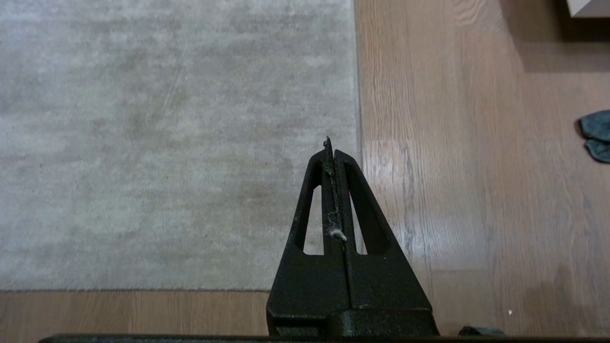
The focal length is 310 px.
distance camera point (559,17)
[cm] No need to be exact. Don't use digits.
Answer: Eighty centimetres.
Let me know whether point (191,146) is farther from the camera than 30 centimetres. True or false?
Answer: True.
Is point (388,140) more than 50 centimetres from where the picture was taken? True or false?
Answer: True.
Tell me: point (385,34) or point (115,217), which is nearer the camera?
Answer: Point (115,217).
